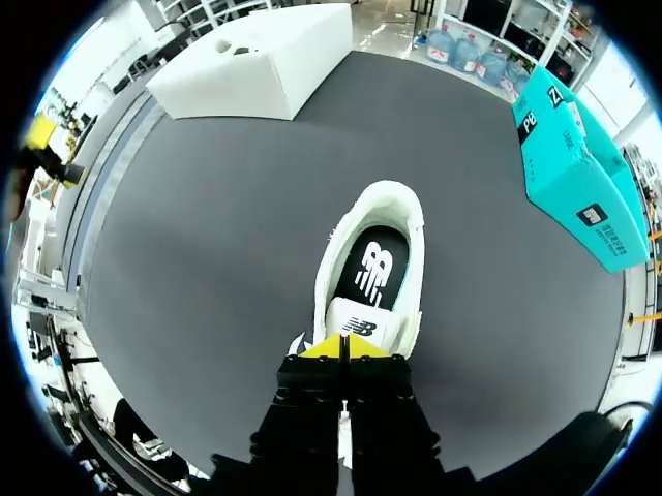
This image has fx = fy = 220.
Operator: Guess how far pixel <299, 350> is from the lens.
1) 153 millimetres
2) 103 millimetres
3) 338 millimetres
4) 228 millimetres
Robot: 4)
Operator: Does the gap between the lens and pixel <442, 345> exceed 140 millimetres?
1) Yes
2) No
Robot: 1)
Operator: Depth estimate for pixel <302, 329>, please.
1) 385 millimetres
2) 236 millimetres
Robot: 2)
